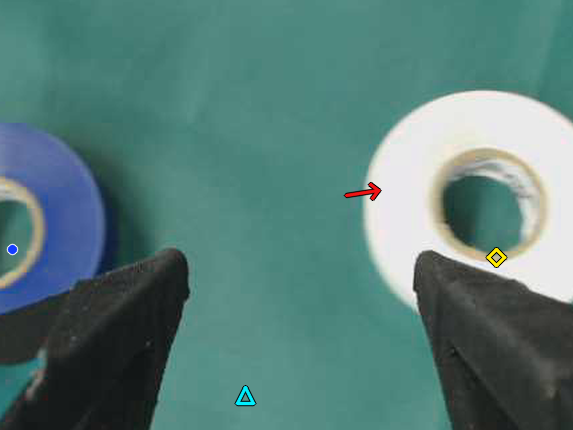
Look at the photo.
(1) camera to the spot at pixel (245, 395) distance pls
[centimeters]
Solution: roughly 27.4 cm
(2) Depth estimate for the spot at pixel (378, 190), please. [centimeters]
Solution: roughly 27.0 cm
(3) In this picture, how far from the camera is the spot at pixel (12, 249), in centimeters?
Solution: roughly 29.3 cm
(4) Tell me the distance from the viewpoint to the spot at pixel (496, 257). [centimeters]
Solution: roughly 26.6 cm
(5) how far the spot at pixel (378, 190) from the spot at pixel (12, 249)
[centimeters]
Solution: roughly 12.3 cm
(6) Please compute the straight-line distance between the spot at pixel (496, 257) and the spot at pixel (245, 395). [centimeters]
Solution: roughly 9.0 cm
